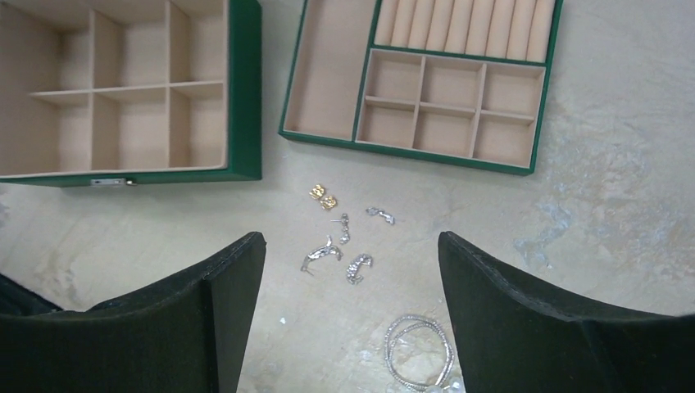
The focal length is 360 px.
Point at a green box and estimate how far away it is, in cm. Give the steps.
Position in the image: (474, 130)
Opposite edges: (295, 50), (547, 88)
Apparent size = √((547 − 295)² + (88 − 50)²) = 255 px
Actual size ≈ 21.4 cm
Distance = focal length × actual size / apparent size = 360 × 21.4 / 255 = 30.2 cm
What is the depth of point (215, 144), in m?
0.34
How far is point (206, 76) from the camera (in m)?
0.34
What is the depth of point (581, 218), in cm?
29.4
